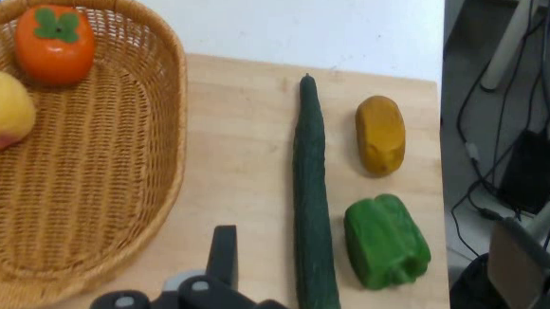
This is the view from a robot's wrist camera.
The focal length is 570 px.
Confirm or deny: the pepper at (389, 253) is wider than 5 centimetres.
Yes
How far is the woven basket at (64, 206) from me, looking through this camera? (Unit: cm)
58.6 centimetres
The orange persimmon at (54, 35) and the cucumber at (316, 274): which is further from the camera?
The orange persimmon
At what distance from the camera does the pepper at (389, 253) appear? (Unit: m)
0.526 metres
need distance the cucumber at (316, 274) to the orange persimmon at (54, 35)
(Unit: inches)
14.8 inches
